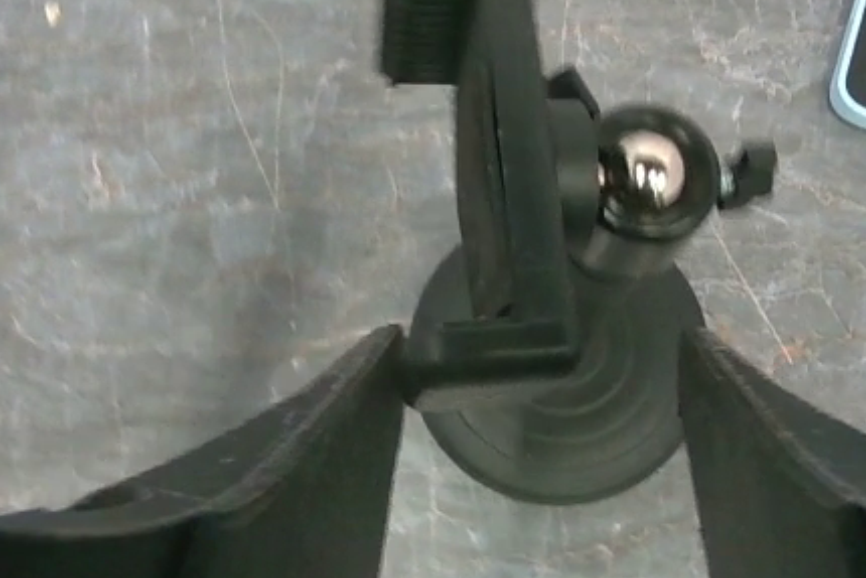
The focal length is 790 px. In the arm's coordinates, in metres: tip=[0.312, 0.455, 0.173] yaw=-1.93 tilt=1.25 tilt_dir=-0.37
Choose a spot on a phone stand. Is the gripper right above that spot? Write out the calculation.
Phone stand: at (548, 323)
Going straight down, the gripper lands at: (542, 345)
Offset right in the image ≈ -0.001 m
Offset up in the image ≈ -0.007 m (measured parallel to the ground, though from here the point appears above the landing spot)
Image right, in the arm's axes = (cos(yaw), sin(yaw)) = (cos(-1.93), sin(-1.93)) = (-0.352, -0.936)
Image up, in the arm's axes = (-sin(yaw), cos(yaw)) = (0.936, -0.352)
Move = offset right · image right + offset up · image up = -0.001 · (-0.352, -0.936) + (-0.007) · (0.936, -0.352) = (-0.006, 0.003) m
Goal = tip + move = (0.312, 0.455) + (-0.006, 0.003) = (0.306, 0.458) m
Length of the move = √((-0.006)² + 0.003²) = 0.007 m
Lined up (within 0.02 m)? 0.007 < 0.02, so yes
